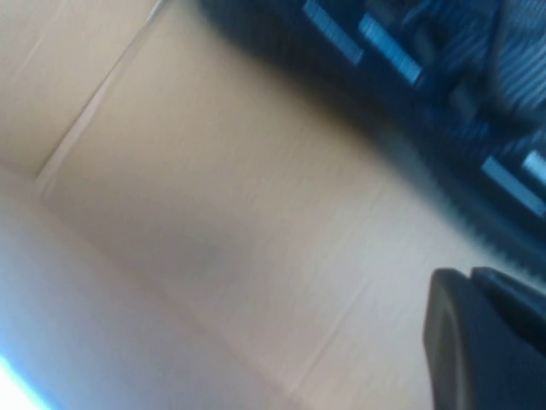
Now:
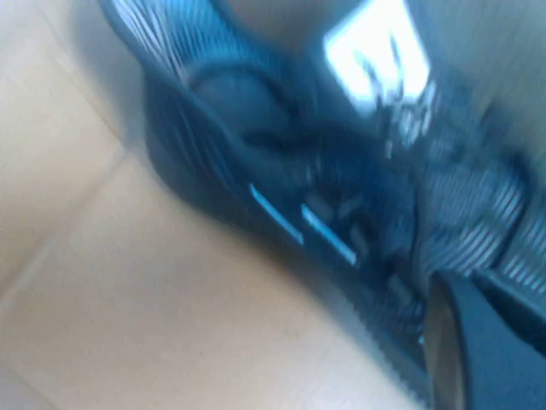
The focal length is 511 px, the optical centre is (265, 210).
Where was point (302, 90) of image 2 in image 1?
out of view
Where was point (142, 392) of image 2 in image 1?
[211, 230]
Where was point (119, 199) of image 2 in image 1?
[167, 50]
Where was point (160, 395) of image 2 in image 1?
[229, 232]
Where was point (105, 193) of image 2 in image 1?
[152, 46]
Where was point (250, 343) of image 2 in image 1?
[310, 180]
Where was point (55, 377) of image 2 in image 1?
[129, 222]
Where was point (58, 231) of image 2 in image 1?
[112, 88]
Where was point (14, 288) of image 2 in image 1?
[79, 145]
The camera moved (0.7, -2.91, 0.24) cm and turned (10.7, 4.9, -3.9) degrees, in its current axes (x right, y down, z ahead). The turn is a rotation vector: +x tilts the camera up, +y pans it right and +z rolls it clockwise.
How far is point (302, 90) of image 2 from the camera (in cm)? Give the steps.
In image 1: out of view, so can't triangulate
Depth ≈ 25.7 cm
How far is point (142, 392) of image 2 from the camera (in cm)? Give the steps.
In image 1: (211, 230)
Lens distortion: small
With the camera's turn undone = (211, 230) rotated by (-10.7, -4.9, 3.9) degrees = (160, 323)
Shift in y = 323 - 392 = -69 px
Pixels from centre = 323 - 210 = 113 px
Depth = (focal length * move down - pixels from centre * move ahead) / shift = (511 * (-2.91) - 113 * 0.24) / (-69) = (-1487.01 - 27.12) / (-69) = -1514.13 / (-69) = 21.9 cm
